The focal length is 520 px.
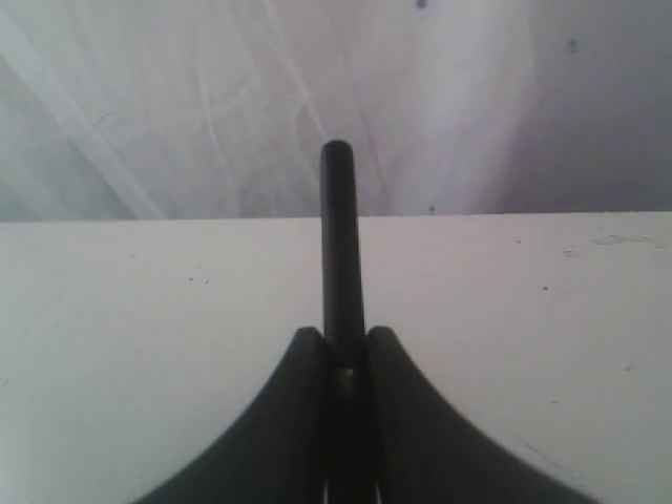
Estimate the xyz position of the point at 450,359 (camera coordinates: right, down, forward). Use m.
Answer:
(0.078, 0.087, 0.349)

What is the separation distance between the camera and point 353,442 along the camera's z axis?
97 millimetres

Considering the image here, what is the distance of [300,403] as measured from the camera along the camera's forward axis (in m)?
0.086

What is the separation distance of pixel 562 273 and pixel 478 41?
0.194 m

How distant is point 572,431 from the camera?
293 millimetres

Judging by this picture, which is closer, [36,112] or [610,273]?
[610,273]

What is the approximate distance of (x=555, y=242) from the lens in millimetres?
387

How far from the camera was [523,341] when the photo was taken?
1.117 ft

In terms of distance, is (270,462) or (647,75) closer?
(270,462)

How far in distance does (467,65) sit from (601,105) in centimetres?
11.1

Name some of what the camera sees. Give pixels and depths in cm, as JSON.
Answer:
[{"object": "black brush handle", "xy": [336, 232], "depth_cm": 12.3}]

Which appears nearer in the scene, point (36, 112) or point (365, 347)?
point (365, 347)

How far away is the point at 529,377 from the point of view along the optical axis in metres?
0.322

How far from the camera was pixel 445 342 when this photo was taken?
360mm

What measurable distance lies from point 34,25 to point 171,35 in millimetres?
185

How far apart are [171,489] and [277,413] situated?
0.073 feet

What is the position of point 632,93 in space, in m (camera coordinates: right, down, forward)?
(0.232, -0.106, 0.407)

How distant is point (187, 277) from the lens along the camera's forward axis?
1.666ft
